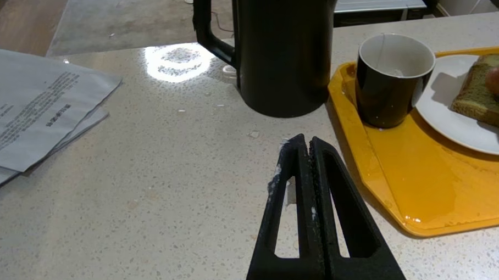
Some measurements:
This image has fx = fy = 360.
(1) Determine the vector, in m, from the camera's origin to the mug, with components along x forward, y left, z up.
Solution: (0.469, -0.157, 0.138)
